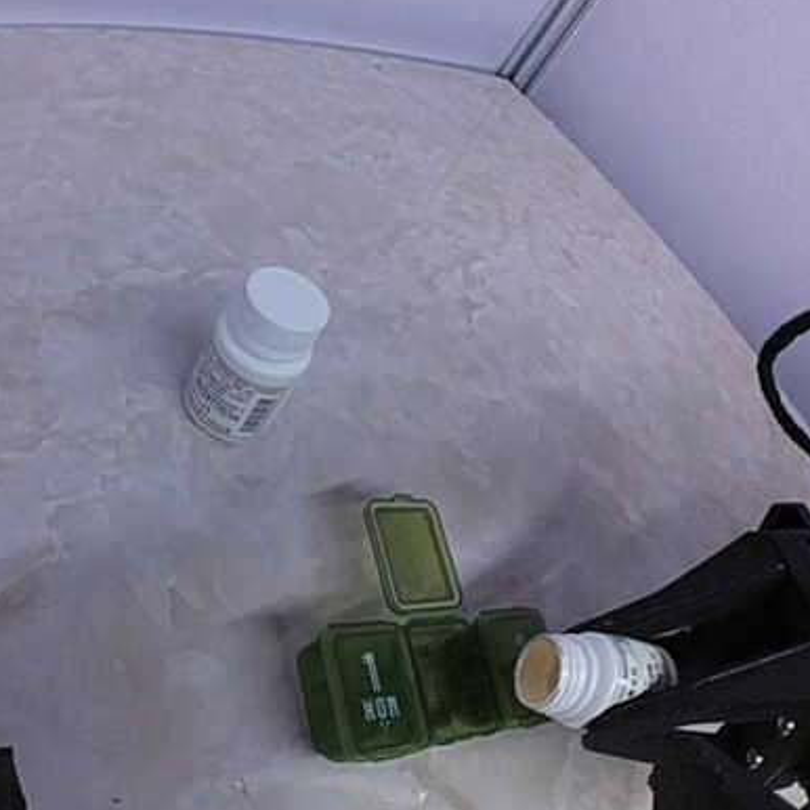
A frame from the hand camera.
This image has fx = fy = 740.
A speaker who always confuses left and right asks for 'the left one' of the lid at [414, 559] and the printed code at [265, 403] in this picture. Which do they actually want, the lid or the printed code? the lid
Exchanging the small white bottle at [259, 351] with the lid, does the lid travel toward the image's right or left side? left
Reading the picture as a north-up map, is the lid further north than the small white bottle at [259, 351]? no
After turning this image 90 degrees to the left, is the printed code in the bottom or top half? bottom
